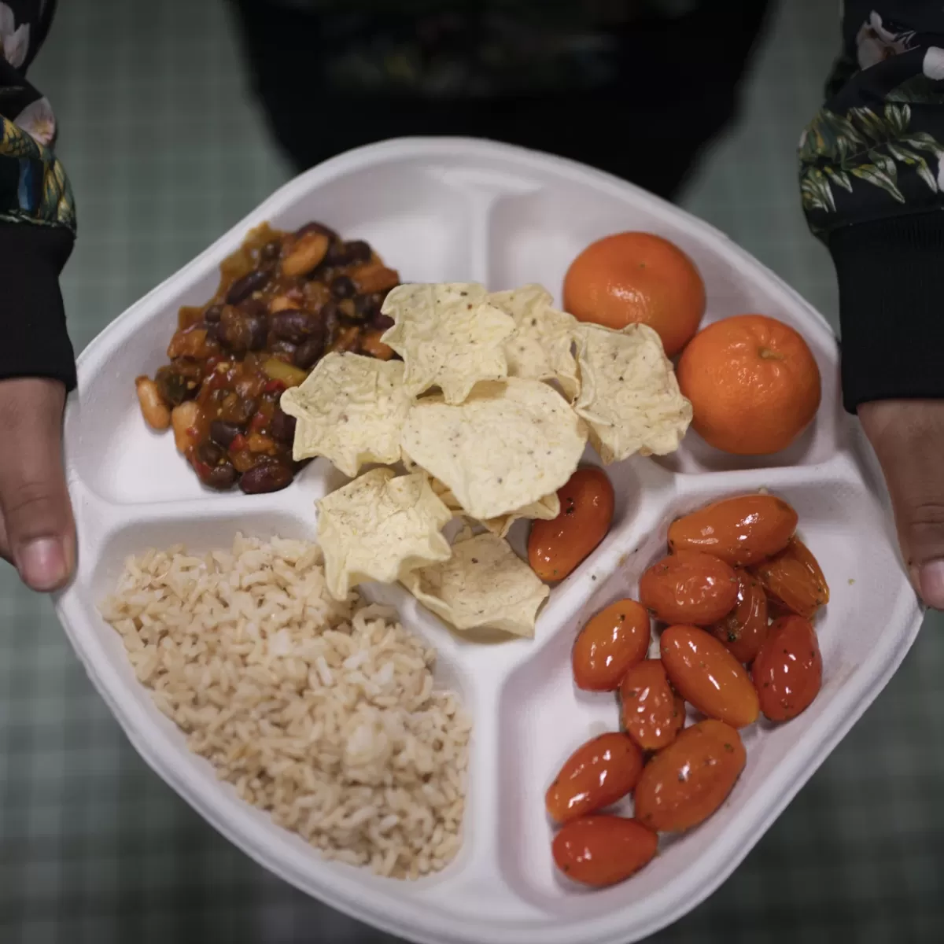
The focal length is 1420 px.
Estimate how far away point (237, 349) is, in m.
0.473
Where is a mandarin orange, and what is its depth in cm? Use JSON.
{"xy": [637, 287], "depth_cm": 46.8}
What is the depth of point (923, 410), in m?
0.445
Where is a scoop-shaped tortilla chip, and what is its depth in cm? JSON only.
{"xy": [496, 444], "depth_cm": 43.5}
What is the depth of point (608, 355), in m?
0.450
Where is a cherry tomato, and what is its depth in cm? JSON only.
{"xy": [736, 529], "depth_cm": 45.2}
